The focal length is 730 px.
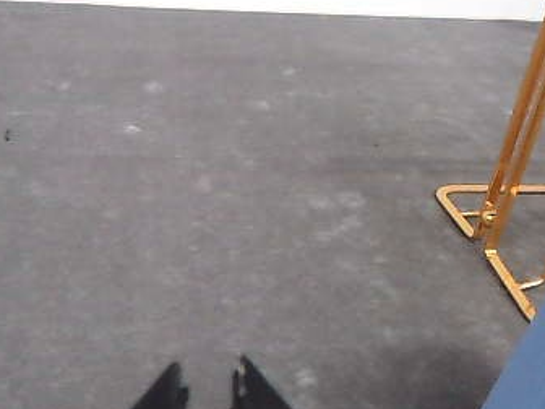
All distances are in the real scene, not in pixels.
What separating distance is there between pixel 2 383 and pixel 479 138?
1.197 feet

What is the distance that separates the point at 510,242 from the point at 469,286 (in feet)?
0.176

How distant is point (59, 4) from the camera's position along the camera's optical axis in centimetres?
69.4

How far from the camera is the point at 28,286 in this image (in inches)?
12.78

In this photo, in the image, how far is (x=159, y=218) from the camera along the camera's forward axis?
1.267 feet

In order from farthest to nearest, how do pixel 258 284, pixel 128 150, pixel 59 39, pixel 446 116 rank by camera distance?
pixel 59 39 > pixel 446 116 > pixel 128 150 > pixel 258 284

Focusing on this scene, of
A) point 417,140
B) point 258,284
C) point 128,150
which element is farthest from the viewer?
point 417,140

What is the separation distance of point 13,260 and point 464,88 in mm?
397

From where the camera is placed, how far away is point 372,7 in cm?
75.1

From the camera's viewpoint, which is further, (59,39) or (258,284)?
(59,39)

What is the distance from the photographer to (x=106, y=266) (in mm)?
344

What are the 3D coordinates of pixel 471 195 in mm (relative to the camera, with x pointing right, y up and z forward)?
(117, 5, 448)

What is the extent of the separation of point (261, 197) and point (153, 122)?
11.3 cm

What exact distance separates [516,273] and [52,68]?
36.1 cm

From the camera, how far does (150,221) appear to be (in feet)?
1.258

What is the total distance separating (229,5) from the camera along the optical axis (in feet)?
2.381

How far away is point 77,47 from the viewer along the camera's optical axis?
1.950 feet

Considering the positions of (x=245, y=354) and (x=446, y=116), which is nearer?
(x=245, y=354)

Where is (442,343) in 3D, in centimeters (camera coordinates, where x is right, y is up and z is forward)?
(7.3, -6.0, 32.7)

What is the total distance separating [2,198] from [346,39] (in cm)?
39.1

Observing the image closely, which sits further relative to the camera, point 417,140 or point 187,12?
point 187,12

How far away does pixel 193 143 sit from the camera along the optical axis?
0.466 metres

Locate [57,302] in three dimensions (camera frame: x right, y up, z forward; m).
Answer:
(-0.094, -0.043, 0.317)
